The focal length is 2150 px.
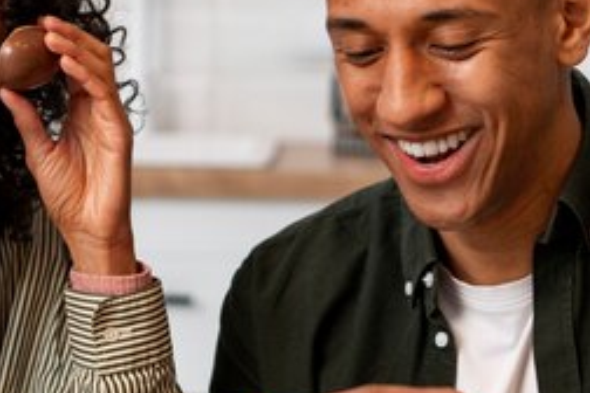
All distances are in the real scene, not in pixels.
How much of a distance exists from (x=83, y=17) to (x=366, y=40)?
0.43 metres

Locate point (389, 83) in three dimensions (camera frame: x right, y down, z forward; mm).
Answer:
(77, -93, 1765)

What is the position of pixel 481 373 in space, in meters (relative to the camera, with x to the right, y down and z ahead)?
(0.16, 0.16, 1.92)

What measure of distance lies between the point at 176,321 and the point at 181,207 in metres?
0.18

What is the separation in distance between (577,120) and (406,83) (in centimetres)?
26

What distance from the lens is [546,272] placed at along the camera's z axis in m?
1.89

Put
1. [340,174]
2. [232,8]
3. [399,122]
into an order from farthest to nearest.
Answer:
[232,8] > [340,174] > [399,122]

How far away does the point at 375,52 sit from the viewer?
1794 mm

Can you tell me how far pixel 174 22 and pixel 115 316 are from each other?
2.18m

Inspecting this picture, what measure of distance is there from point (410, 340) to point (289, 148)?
1.93 m

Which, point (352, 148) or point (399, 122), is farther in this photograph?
point (352, 148)

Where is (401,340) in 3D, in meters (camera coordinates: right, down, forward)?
(0.10, 0.13, 1.95)

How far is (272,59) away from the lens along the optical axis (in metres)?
4.05

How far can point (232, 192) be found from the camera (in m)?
3.31

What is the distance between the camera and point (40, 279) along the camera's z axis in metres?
2.03

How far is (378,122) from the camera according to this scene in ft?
5.86

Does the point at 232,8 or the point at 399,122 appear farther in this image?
the point at 232,8

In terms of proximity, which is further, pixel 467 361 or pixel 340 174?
pixel 340 174

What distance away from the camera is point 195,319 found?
3328 millimetres

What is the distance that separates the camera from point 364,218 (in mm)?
2033

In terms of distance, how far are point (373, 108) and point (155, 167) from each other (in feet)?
5.05

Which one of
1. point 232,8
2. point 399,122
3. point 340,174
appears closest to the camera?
point 399,122

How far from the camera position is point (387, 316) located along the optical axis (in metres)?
1.96
